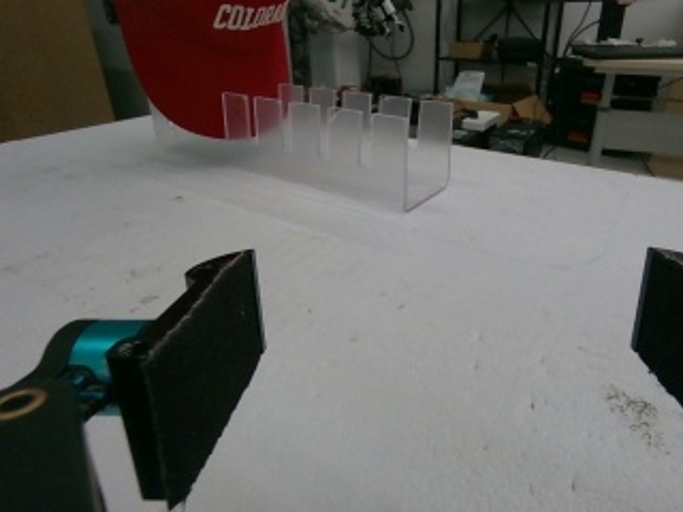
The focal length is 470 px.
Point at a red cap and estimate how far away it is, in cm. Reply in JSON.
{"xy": [205, 45], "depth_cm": 37.7}
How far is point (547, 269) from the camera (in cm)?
26.0
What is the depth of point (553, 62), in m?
2.76
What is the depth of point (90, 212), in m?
0.33
